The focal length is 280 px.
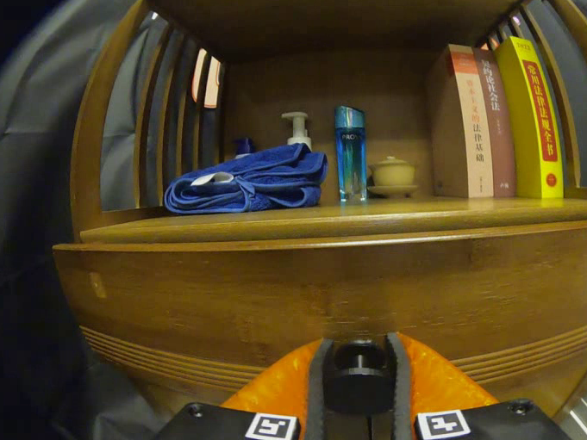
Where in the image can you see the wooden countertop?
(452, 209)

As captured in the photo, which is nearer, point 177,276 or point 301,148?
point 177,276

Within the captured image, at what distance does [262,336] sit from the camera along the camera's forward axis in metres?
0.18

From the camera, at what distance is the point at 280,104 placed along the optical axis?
0.59m

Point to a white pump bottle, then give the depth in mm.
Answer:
[296, 130], 550 mm

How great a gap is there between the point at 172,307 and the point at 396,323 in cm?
16.5

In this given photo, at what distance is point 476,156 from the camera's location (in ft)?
1.11

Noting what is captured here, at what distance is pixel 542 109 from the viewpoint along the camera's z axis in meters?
0.24

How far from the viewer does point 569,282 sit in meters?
0.13

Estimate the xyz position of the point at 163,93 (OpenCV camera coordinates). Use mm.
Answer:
(-236, -243, 400)

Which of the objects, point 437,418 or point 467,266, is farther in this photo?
point 467,266

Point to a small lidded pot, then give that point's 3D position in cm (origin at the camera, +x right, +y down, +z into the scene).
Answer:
(392, 172), at (17.1, -9.8, 46.9)

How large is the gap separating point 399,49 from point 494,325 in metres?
0.66

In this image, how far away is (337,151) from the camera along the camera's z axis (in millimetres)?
530

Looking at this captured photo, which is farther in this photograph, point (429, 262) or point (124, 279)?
point (124, 279)

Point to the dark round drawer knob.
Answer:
(358, 381)

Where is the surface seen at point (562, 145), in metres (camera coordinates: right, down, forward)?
(0.350, -0.127, 0.237)

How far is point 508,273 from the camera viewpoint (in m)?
0.15

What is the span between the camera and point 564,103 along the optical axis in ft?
0.69

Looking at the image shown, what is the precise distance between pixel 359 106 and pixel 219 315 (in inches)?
21.48

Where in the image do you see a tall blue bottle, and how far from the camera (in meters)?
(350, 153), 0.517 meters

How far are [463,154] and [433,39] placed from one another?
0.36 meters

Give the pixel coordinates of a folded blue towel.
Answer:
[246,182]
